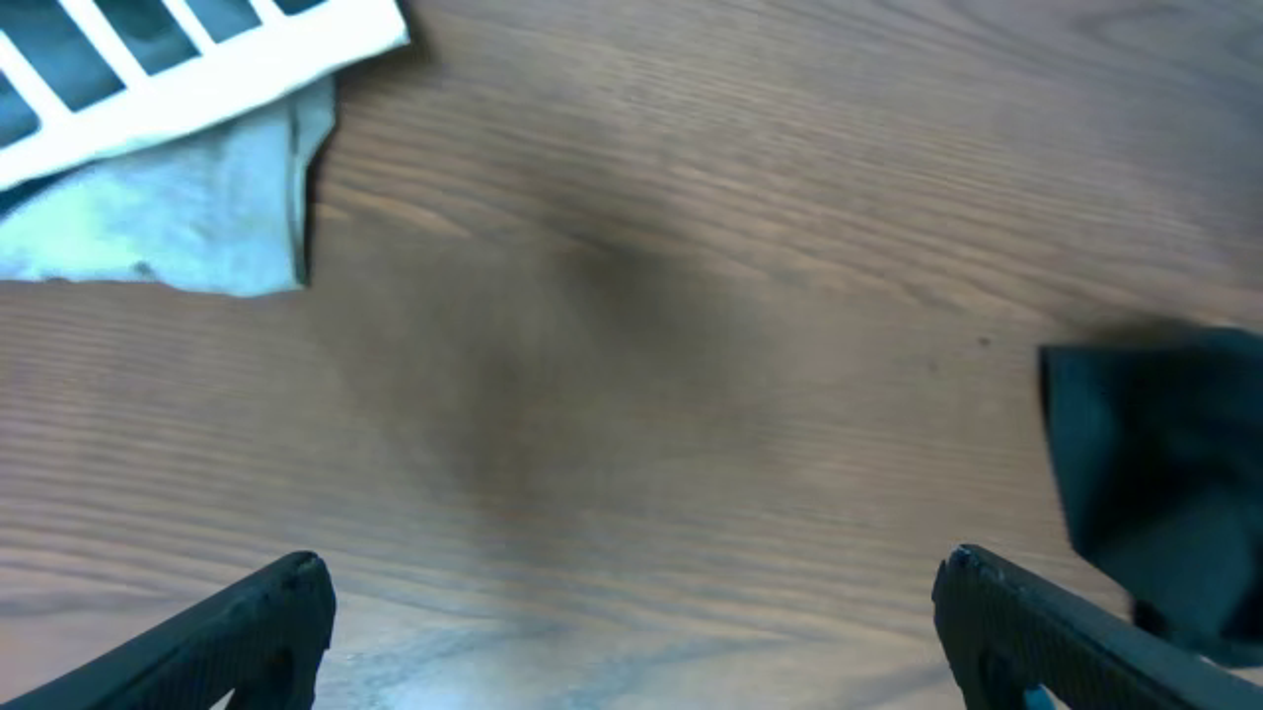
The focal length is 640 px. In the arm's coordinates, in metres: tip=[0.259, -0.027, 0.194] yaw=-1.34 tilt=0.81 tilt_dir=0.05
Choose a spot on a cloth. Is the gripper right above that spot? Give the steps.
Cloth: at (1155, 407)
Going straight down, the gripper lands at: (544, 582)
Offset right in the picture ≈ 0.328 m
Offset up in the picture ≈ 0.092 m
Picture right, in the arm's axes = (cos(yaw), sin(yaw)) = (cos(-1.34), sin(-1.34)) = (0.229, -0.973)
Picture up, in the arm's axes = (-sin(yaw), cos(yaw)) = (0.973, 0.229)
Move = offset right * picture right + offset up * picture up = 0.328 * (0.229, -0.973) + 0.092 * (0.973, 0.229) = (0.165, -0.298) m
Goal = tip + move = (0.259, -0.027) + (0.165, -0.298) = (0.424, -0.325) m
Length of the move = sqrt(0.165^2 + (-0.298)^2) = 0.341 m
Lined up (within 0.02 m)? 0.341 >= 0.02, so no
